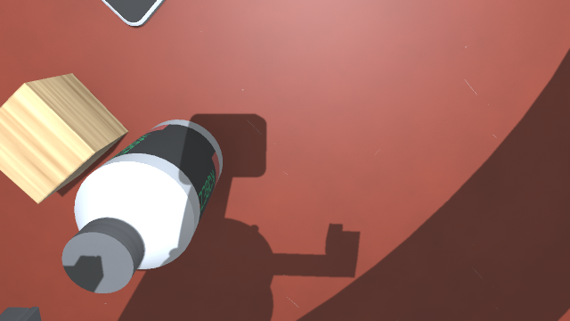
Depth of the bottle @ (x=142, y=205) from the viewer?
183 mm.
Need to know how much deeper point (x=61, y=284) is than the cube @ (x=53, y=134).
99 mm.
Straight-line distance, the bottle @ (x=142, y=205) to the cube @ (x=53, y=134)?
95 mm.
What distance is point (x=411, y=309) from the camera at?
338 mm.
